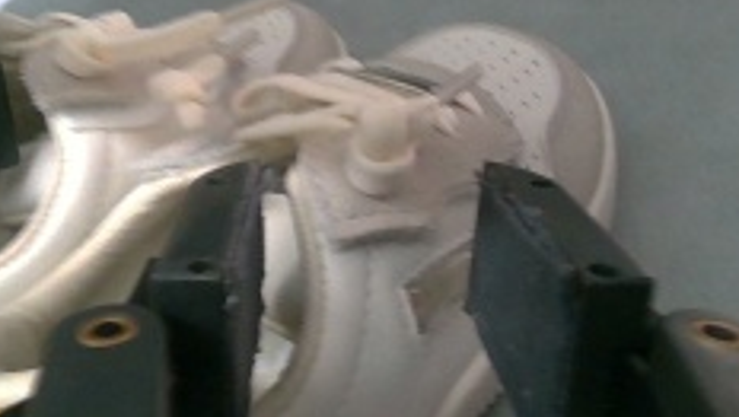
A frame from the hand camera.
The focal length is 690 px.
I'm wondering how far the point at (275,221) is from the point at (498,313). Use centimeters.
3.2 cm

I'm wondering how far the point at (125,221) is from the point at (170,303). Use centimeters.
3.7 cm

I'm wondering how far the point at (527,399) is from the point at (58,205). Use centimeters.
7.3 cm

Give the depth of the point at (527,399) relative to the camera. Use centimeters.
About 8.7 cm from the camera.

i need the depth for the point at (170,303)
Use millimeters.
Somewhere near 68 mm.

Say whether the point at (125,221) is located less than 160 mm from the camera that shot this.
Yes.

